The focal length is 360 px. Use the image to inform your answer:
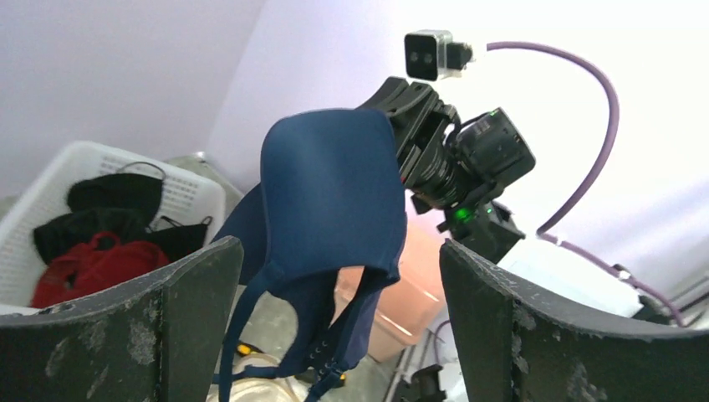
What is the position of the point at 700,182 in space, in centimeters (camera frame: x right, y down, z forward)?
(61.5, -3.7, 63.4)

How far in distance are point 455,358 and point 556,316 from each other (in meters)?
0.89

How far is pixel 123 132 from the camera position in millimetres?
705

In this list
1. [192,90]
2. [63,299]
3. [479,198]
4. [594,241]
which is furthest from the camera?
[192,90]

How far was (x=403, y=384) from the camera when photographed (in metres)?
0.71

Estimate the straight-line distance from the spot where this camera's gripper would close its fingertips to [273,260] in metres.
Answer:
0.09

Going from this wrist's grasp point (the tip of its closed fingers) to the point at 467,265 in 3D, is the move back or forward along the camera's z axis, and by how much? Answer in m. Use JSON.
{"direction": "back", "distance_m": 0.037}

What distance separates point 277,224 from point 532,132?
636 mm

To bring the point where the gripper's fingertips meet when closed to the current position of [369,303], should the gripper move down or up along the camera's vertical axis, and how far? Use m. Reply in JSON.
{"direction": "down", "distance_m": 0.066}

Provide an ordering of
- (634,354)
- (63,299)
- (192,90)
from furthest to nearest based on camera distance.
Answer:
1. (192,90)
2. (63,299)
3. (634,354)

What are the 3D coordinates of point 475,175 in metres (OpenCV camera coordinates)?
(0.122, -0.028, 0.363)

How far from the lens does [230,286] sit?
137 mm

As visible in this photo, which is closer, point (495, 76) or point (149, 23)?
point (149, 23)

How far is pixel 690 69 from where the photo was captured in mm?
592

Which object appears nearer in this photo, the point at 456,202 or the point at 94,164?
the point at 456,202

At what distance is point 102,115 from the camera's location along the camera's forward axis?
63.9cm

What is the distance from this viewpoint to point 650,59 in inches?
23.76

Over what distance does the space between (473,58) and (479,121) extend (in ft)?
0.20

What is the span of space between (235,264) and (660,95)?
0.77 meters

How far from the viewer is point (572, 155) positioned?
0.69 meters

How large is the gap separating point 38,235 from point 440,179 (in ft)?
1.79

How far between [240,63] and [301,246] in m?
0.77

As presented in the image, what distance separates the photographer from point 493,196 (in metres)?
0.37

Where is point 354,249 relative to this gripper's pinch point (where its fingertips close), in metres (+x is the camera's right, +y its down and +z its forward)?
(0.006, 0.013, 0.085)

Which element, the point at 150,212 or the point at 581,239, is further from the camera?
the point at 581,239

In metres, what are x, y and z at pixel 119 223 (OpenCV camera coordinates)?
(-0.378, 0.032, 0.579)

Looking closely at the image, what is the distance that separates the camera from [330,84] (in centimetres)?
79.8
